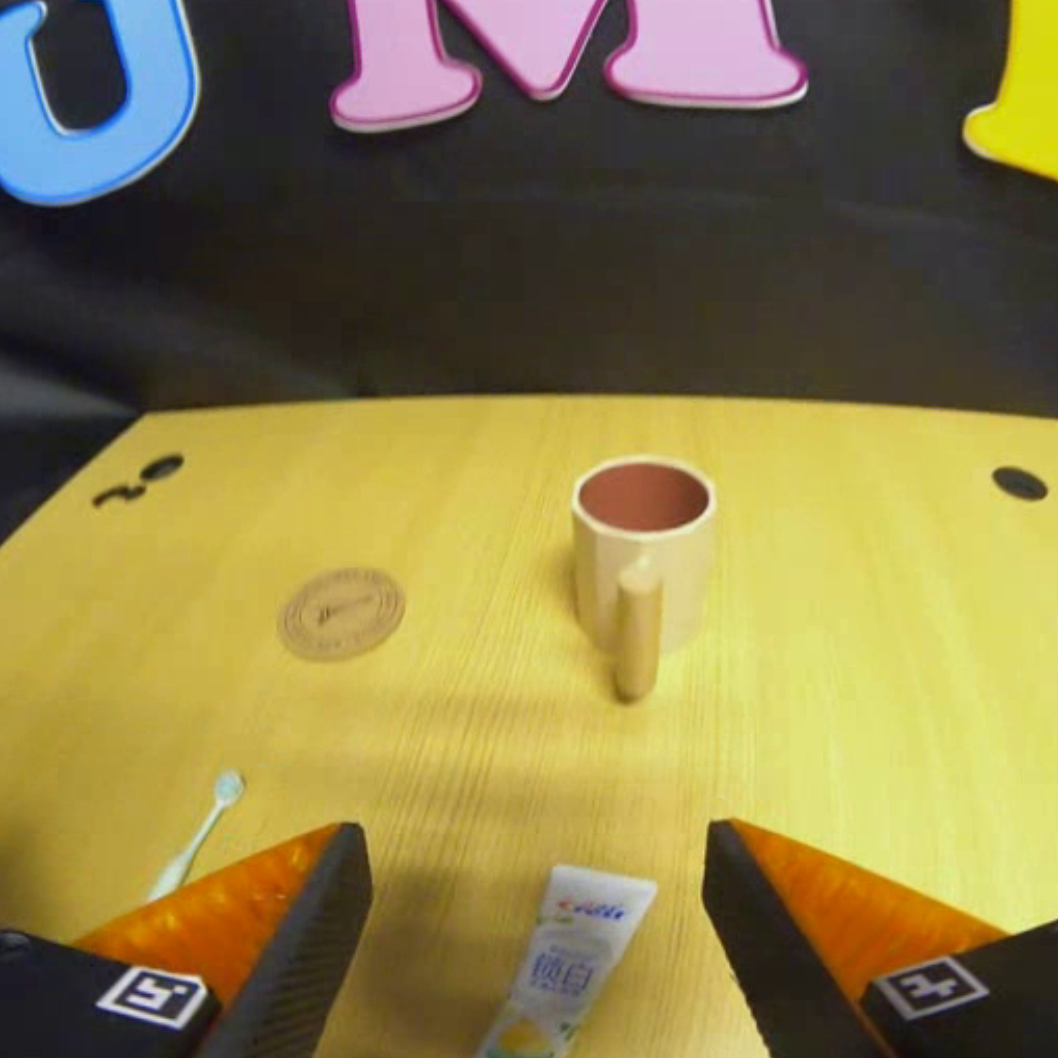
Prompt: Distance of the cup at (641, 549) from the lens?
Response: 0.325 m

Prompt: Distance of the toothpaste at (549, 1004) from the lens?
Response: 0.211 m

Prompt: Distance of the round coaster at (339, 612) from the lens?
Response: 0.433 m

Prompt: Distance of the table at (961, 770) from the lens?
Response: 0.269 m

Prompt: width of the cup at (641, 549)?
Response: 0.070 m

